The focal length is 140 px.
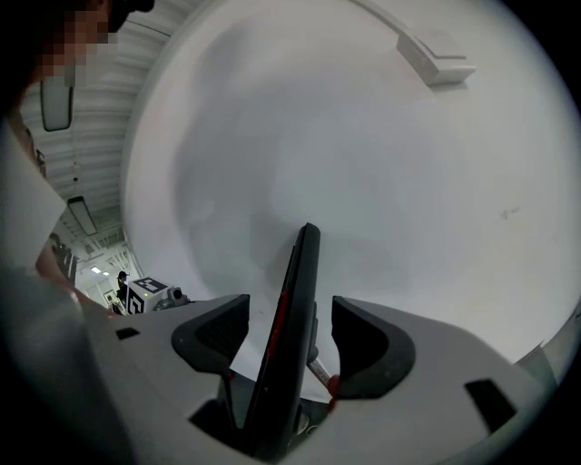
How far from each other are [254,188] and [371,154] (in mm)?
201

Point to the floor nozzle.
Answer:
(290, 335)

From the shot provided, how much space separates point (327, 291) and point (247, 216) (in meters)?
0.22

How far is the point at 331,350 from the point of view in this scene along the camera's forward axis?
274mm

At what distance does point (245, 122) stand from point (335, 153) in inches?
7.15

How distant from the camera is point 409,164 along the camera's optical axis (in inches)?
5.50

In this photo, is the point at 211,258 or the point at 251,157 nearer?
the point at 251,157

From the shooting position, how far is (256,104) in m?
0.20

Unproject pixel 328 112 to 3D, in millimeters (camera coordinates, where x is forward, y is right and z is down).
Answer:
(160, 54, -174)

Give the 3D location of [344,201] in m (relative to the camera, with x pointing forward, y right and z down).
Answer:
(0.192, 0.079, -0.043)

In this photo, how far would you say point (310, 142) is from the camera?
0.18 meters

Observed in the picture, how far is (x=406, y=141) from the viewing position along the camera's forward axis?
13.2 centimetres

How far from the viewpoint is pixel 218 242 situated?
13.24 inches

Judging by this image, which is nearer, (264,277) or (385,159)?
(385,159)

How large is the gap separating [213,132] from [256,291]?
400mm

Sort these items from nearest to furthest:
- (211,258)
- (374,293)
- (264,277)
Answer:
(374,293) → (264,277) → (211,258)

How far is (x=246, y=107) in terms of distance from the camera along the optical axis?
20.3 cm

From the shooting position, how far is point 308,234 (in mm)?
220
